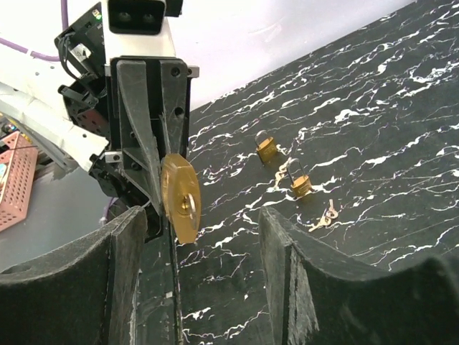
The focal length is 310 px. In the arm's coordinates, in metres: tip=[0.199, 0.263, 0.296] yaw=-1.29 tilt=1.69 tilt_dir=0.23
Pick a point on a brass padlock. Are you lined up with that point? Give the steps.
Brass padlock: at (302, 185)
Where the gripper would land if it went straight down: below the picture
Error right in the picture ≈ 0.044 m
Error up in the picture ≈ 0.231 m
Picture right, in the arm's axes = (cos(yaw), sin(yaw)) = (cos(-1.29), sin(-1.29)) = (0.277, -0.961)
Picture up, in the arm's axes = (-sin(yaw), cos(yaw)) = (0.961, 0.277)
Move = error right · picture right + error up · picture up = 0.044 · (0.277, -0.961) + 0.231 · (0.961, 0.277) = (0.234, 0.022) m
Goal = tip + move = (0.199, 0.263) + (0.234, 0.022) = (0.433, 0.285) m
Distance to move = √(0.234² + 0.022²) = 0.235 m
Lined up (within 0.02 m)? 0.235 ≥ 0.02, so no
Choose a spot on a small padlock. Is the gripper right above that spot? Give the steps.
Small padlock: at (266, 144)
Where the gripper would land if it went straight down: below the picture
Error right in the picture ≈ 0.007 m
Error up in the picture ≈ 0.337 m
Picture right, in the arm's axes = (cos(yaw), sin(yaw)) = (cos(-1.29), sin(-1.29)) = (0.277, -0.961)
Picture up, in the arm's axes = (-sin(yaw), cos(yaw)) = (0.961, 0.277)
Move = error right · picture right + error up · picture up = 0.007 · (0.277, -0.961) + 0.337 · (0.961, 0.277) = (0.326, 0.087) m
Goal = tip + move = (0.199, 0.263) + (0.326, 0.087) = (0.525, 0.350) m
Distance to move = √(0.326² + 0.087²) = 0.337 m
Lined up (within 0.02 m)? 0.337 ≥ 0.02, so no
